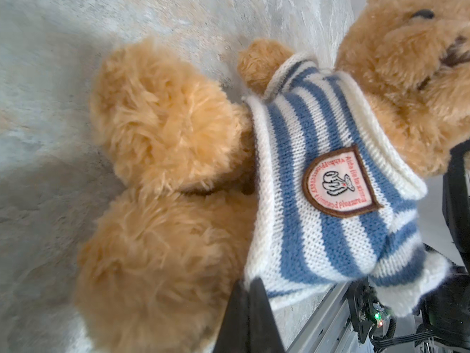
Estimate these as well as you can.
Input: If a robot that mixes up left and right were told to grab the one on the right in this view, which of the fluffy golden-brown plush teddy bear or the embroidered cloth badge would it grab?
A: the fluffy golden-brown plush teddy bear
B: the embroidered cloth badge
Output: B: the embroidered cloth badge
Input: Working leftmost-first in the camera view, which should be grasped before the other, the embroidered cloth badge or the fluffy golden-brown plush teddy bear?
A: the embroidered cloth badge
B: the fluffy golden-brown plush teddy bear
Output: A: the embroidered cloth badge
